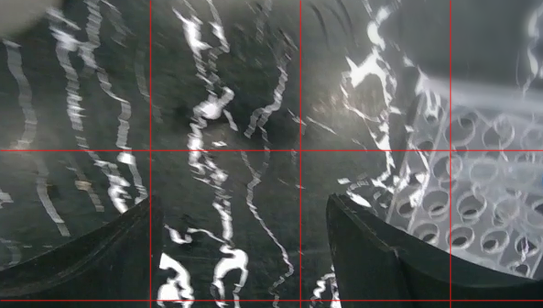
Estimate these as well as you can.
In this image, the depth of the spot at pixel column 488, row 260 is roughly 25.2 cm.
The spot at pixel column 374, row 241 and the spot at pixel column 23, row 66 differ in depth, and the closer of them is the spot at pixel column 374, row 241.
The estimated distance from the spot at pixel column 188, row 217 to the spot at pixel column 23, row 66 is 12.2 cm.
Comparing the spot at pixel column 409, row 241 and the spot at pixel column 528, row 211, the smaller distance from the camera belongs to the spot at pixel column 409, row 241.
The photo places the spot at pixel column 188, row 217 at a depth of 23.8 cm.
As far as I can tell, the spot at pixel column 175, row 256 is 24.8 cm from the camera.
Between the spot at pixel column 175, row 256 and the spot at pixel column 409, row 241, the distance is 18.4 cm.
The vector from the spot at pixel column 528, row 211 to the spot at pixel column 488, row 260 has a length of 4.1 cm.
